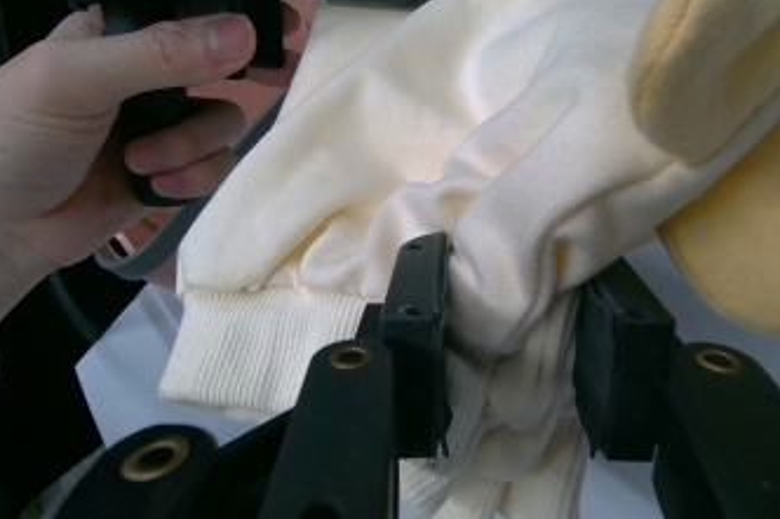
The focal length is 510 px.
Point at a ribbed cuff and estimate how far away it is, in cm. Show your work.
Position in the image: (250, 336)
Edge pixels: (244, 416), (277, 289)
Size in pixels = sqrt((277 - 244)^2 + (416 - 289)^2) = 131 px
Actual size ≈ 3.2 cm
Distance = focal length * actual size / size in pixels = 510 * 3.2 / 131 = 12.5 cm
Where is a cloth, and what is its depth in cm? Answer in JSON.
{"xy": [445, 104], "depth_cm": 11.5}
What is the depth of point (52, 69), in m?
0.160
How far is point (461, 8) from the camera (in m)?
0.129
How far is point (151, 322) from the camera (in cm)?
40.7
